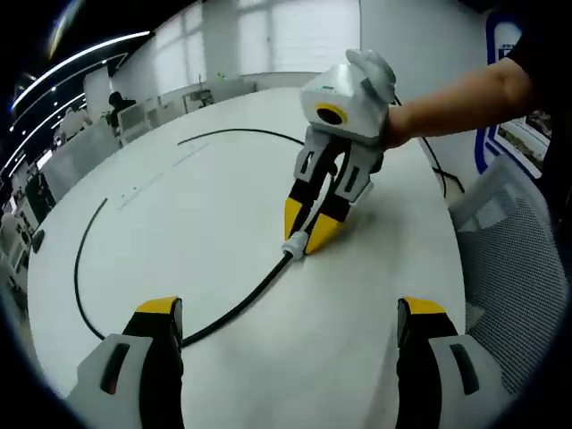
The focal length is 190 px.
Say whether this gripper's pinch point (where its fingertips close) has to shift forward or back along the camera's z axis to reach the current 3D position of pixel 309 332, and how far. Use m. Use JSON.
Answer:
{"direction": "forward", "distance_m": 0.029}

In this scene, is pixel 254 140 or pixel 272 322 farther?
pixel 254 140

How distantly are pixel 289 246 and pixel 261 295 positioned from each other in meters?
0.06

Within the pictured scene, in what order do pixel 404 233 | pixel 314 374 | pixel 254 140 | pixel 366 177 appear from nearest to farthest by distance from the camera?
pixel 314 374, pixel 366 177, pixel 404 233, pixel 254 140

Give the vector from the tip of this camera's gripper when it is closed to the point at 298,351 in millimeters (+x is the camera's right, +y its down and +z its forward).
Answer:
(5, 56, 16)

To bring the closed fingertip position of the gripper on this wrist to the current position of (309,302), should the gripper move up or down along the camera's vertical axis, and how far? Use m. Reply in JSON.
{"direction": "down", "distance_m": 0.023}

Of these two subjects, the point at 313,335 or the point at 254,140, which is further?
the point at 254,140

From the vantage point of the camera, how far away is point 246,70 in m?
2.09

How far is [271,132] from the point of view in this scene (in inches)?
19.78

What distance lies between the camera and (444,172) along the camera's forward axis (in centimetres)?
184.1

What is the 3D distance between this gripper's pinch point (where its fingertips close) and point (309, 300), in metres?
0.06

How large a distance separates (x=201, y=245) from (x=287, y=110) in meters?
0.74

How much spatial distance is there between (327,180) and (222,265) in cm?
21.7

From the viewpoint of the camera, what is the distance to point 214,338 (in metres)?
0.14

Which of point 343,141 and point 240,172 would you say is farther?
point 240,172

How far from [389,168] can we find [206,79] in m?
3.38

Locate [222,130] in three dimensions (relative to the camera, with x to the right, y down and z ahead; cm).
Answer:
(-22.1, -28.4, 55.6)

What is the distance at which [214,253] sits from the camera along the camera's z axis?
20.8cm

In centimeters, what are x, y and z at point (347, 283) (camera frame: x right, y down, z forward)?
(6.0, 6.9, 17.9)

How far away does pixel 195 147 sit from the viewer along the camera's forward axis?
46.5cm

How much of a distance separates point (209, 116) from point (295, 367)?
960mm

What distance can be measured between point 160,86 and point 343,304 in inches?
190.03

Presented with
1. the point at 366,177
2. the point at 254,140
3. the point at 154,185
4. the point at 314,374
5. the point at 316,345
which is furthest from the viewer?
the point at 254,140

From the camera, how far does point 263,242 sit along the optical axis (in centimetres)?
22.1

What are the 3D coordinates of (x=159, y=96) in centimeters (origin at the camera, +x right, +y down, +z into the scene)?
(-242.4, -224.1, 239.1)

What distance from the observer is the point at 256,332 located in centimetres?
14.4

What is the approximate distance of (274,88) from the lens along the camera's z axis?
154.2 cm
